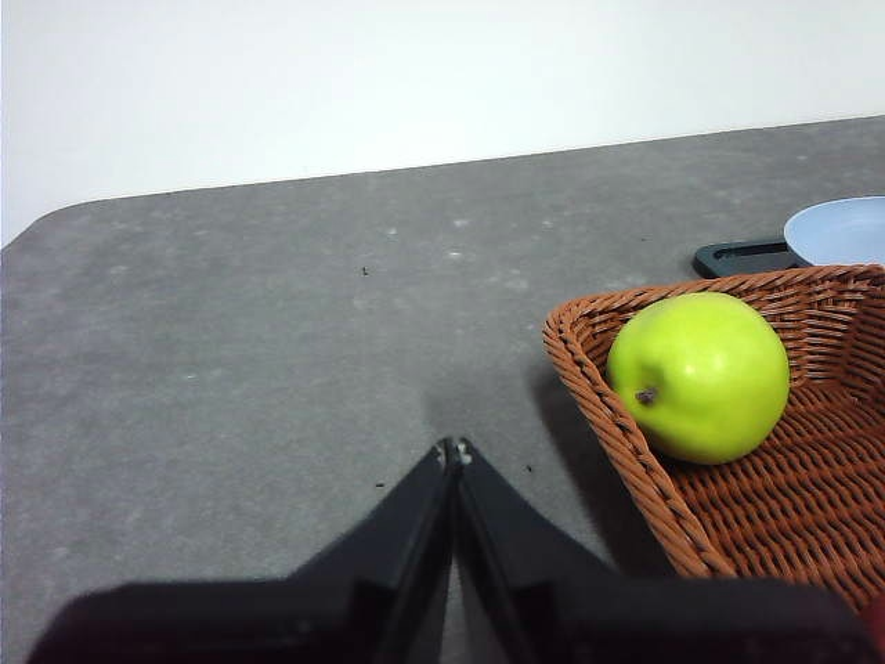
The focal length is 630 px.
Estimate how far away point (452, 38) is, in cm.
70.0
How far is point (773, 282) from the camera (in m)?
0.33
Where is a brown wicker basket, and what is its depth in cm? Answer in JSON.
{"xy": [650, 458], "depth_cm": 21.7}
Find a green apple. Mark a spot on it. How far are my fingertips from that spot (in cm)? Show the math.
Where the fingertips would meet: pixel (452, 459), depth ≈ 13.3 cm
Green apple: pixel (701, 375), depth ≈ 24.6 cm
Forward = object depth - fingertip depth = 24.6 - 13.3 = 11.3 cm
Right of the fingertips ≈ 9.7 cm
Down from the fingertips ≈ -1.0 cm
Total distance = √(forward² + right² + down²) = √(11.3² + 9.7² + (-1.0)²) = 14.9 cm
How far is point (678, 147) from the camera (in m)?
0.76
